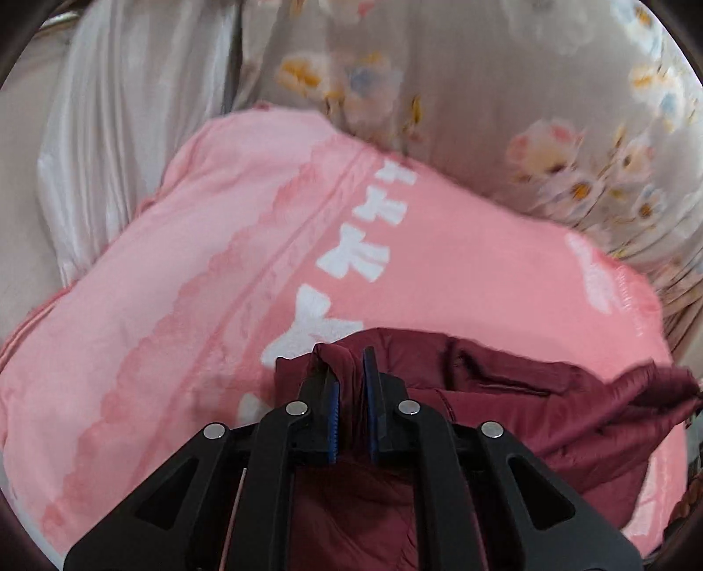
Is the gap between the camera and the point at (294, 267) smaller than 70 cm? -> yes
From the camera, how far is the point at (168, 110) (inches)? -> 12.8 in
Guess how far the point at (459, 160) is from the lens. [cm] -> 55.3 cm
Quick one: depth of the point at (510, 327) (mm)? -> 347 mm
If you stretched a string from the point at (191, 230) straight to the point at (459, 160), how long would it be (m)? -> 0.574 m
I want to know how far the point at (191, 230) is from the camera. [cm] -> 34.5 cm
